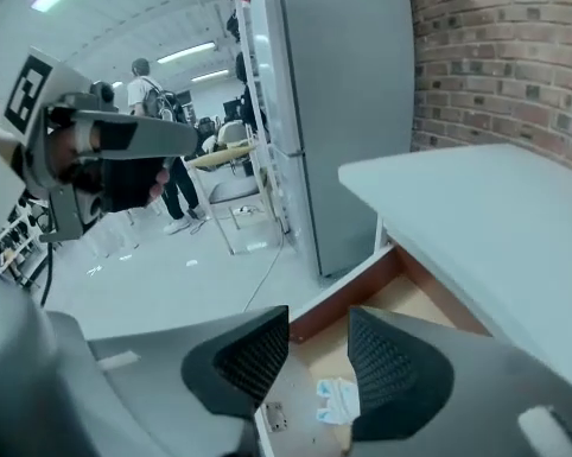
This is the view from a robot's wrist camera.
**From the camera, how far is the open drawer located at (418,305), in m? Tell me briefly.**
Maybe 0.25 meters.

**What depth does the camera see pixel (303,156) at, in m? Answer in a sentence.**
The depth is 0.57 meters.

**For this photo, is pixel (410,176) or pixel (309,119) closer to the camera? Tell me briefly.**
Pixel (410,176), I think.

